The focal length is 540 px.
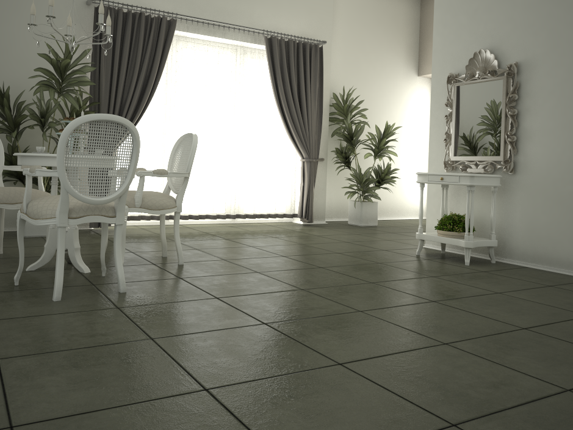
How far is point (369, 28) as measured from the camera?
8.66 m

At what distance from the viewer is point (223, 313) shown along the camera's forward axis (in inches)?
115

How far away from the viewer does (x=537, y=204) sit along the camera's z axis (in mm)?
4778

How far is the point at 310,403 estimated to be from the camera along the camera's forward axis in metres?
1.86

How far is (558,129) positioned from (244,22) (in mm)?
4298

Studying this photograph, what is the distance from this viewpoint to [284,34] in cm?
725

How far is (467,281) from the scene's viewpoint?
4.07 m

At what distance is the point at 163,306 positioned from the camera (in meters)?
3.01

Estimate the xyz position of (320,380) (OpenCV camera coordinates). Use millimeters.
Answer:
(126, 613, 2063)

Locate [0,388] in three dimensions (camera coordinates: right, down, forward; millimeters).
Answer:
(-972, 588, 1870)

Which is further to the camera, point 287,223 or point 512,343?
point 287,223

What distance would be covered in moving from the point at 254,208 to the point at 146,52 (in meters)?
2.47

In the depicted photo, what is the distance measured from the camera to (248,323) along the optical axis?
276 cm

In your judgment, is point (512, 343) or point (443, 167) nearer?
point (512, 343)

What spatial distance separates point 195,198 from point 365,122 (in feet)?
9.48

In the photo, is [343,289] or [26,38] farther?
[26,38]

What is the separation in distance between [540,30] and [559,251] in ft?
6.31

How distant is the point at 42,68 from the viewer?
5138 mm

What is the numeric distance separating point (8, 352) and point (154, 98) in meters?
4.76

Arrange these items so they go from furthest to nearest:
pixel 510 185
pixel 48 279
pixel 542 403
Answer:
pixel 510 185 → pixel 48 279 → pixel 542 403

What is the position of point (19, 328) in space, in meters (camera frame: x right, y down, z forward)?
(-1.24, 0.52, 2.53)

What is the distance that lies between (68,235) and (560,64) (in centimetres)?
422

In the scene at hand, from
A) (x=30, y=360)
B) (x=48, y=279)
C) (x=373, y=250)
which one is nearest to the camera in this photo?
(x=30, y=360)
